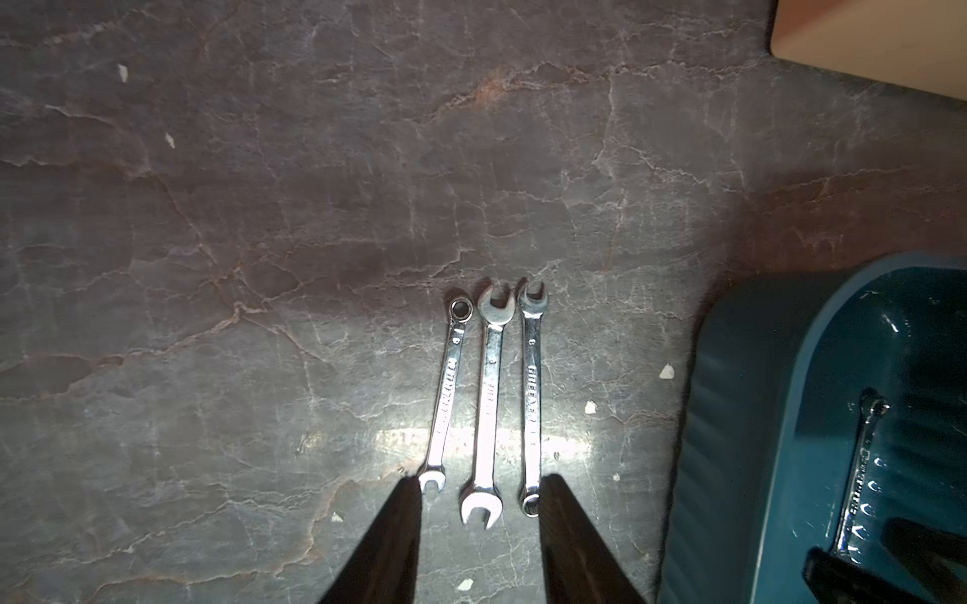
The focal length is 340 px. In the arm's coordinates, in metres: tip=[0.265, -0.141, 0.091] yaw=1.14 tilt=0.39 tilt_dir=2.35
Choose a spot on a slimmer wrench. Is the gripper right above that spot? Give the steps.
Slimmer wrench: at (857, 471)
Going straight down, the gripper lands at: (458, 385)
Gap right in the picture ≈ 0.255 m
Gap up in the picture ≈ -0.066 m
Picture right, in the arm's axes = (cos(yaw), sin(yaw)) = (cos(1.14), sin(1.14)) = (0.418, 0.909)
Picture up, in the arm's axes = (-sin(yaw), cos(yaw)) = (-0.909, 0.418)
Move = gap right × picture right + gap up × picture up = 0.255 × (0.418, 0.909) + (-0.066) × (-0.909, 0.418) = (0.167, 0.204) m
Goal = tip + move = (0.265, -0.141) + (0.167, 0.204) = (0.432, 0.063) m
Distance to move = √(0.167² + 0.204²) = 0.264 m
Lined up (within 0.02 m)? 0.264 ≥ 0.02, so no
